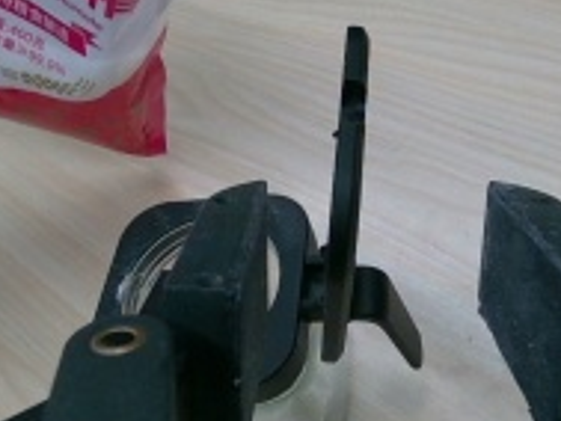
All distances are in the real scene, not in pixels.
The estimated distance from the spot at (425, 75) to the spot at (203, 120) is 14 centimeters.
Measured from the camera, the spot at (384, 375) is 27 centimeters away.
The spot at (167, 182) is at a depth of 37 centimeters.
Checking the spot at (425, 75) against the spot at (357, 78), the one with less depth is the spot at (357, 78).
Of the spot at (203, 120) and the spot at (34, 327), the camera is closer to the spot at (34, 327).
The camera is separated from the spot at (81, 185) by 39 centimeters.
